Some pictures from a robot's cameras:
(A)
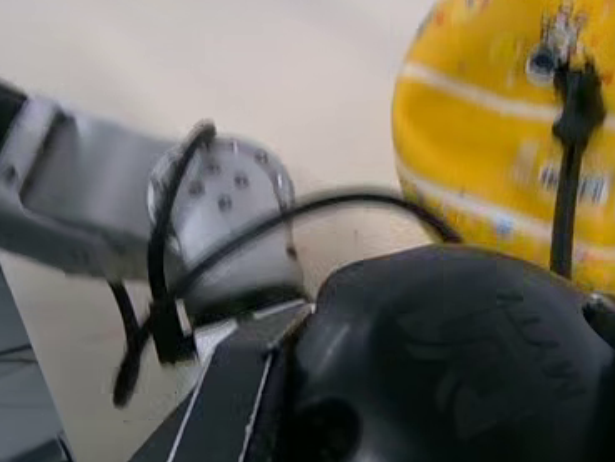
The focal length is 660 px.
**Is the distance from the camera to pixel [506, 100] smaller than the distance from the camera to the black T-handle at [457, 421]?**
no

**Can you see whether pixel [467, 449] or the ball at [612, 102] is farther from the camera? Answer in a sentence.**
Of pixel [467, 449] and the ball at [612, 102], the one farther from the camera is the ball at [612, 102].

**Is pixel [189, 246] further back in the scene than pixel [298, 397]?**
yes

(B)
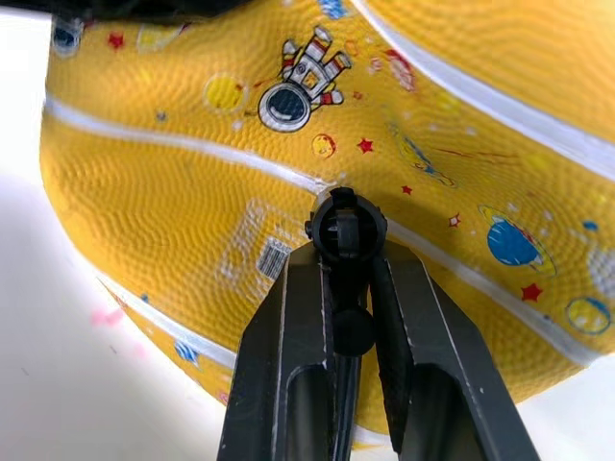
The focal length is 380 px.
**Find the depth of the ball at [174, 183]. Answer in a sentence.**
The estimated depth of the ball at [174, 183] from the camera is 11.6 cm.

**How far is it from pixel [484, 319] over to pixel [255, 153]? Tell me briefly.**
Straight-line distance, pixel [484, 319] to pixel [255, 153]: 8.1 cm.

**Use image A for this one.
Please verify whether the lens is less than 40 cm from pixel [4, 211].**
yes

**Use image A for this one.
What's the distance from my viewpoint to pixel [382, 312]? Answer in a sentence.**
From the lens, pixel [382, 312] is about 7.7 cm away.

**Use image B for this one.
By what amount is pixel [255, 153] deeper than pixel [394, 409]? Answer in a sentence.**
Relative to pixel [394, 409], pixel [255, 153] is further back by 5.0 cm.

